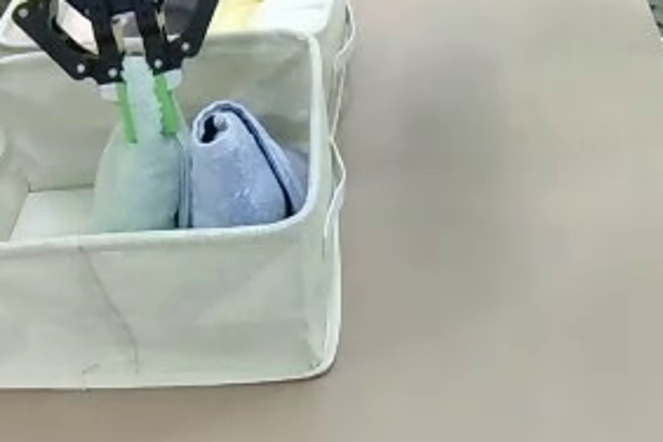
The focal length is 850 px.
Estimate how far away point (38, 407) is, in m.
0.585
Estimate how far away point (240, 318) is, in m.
0.532
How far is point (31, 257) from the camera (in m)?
0.500
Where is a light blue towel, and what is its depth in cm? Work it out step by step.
Position in the image: (250, 179)
Edges: (244, 109), (244, 224)
Size in pixels = 224 - 109 = 115 px
Physical size: about 6.8 cm
Distance = focal length * physical size / size in pixels = 850 * 6.8 / 115 = 50.3 cm
